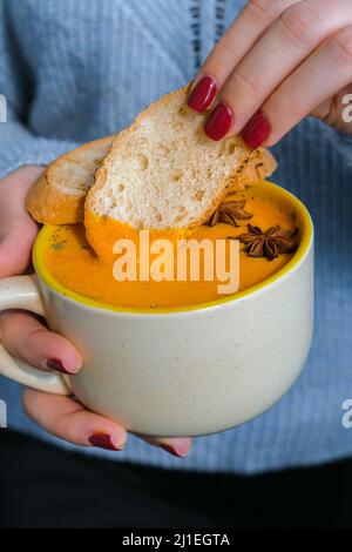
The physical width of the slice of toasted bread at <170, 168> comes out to 5.3 centimeters.
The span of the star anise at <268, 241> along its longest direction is 2.6 centimeters.
